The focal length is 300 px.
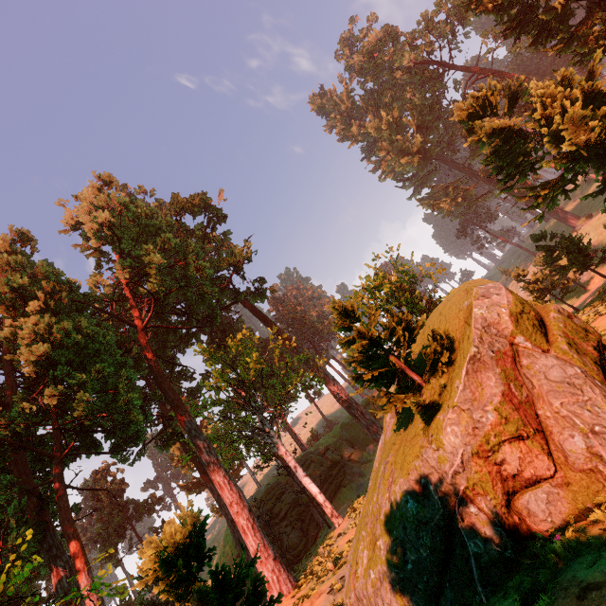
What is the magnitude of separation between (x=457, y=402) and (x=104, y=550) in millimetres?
53235

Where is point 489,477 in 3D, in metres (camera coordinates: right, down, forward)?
(3.48, 3.27, 5.67)

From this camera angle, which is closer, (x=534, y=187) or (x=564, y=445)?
(x=564, y=445)

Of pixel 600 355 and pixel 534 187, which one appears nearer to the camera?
pixel 600 355

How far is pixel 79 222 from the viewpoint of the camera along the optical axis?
30.0m

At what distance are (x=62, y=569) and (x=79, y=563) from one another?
2.93 m

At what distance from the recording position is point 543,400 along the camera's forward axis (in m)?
6.03

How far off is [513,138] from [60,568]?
31421mm

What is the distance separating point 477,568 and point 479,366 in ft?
11.5

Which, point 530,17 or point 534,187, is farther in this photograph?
point 530,17

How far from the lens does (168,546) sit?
328cm

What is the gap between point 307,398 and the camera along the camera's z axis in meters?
59.5

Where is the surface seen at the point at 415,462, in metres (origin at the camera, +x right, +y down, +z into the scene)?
(2.51, 3.57, 6.78)

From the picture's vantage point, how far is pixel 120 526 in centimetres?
3988

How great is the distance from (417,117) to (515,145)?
162 feet

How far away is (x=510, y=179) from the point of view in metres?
19.0

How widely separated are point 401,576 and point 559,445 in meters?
3.94

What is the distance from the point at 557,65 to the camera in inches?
2483

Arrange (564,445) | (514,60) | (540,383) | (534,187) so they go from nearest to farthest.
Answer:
(564,445) → (540,383) → (534,187) → (514,60)

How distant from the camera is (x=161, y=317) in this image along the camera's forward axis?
29828 mm

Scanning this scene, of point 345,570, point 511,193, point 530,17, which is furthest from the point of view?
point 511,193

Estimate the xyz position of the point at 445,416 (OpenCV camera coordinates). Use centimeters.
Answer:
(309, 245, 656)

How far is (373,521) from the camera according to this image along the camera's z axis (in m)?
7.55
